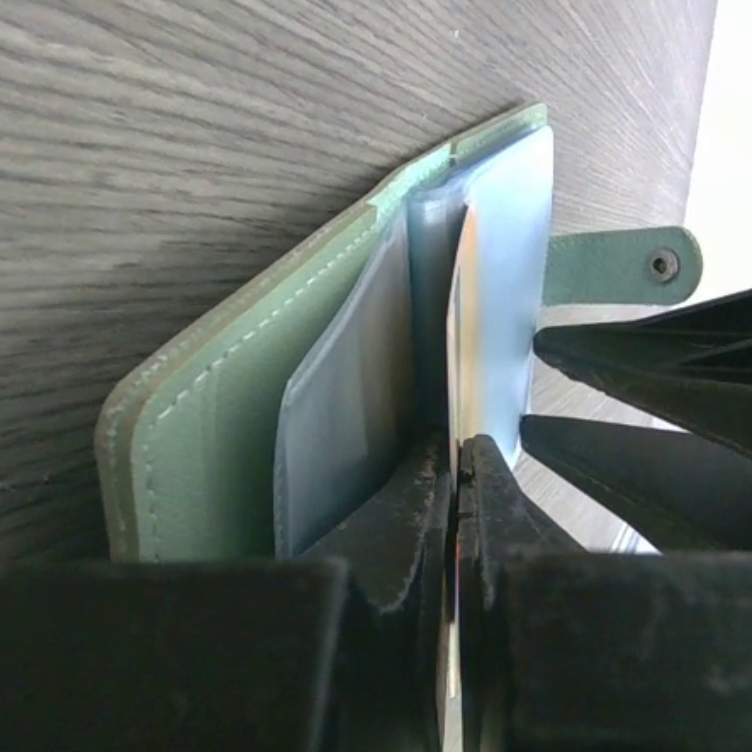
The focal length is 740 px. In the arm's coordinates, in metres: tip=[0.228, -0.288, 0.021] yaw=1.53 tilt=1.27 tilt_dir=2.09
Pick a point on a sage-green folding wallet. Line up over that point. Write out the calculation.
Sage-green folding wallet: pixel (190, 408)
Going straight down, the gripper lands at: (451, 449)
Gap right in the picture ≈ -0.069 m
Gap up in the picture ≈ 0.036 m
Picture right, in the arm's axes = (cos(yaw), sin(yaw)) = (cos(1.53), sin(1.53)) = (0.041, 0.999)
Picture up, in the arm's axes = (-sin(yaw), cos(yaw)) = (-0.999, 0.041)
Move = gap right × picture right + gap up × picture up = -0.069 × (0.041, 0.999) + 0.036 × (-0.999, 0.041) = (-0.039, -0.067) m
Goal = tip + move = (0.228, -0.288) + (-0.039, -0.067) = (0.189, -0.355) m
Distance to move = √((-0.039)² + (-0.067)²) = 0.078 m
Already lined up (within 0.02 m)? 0.078 ≥ 0.02, so no
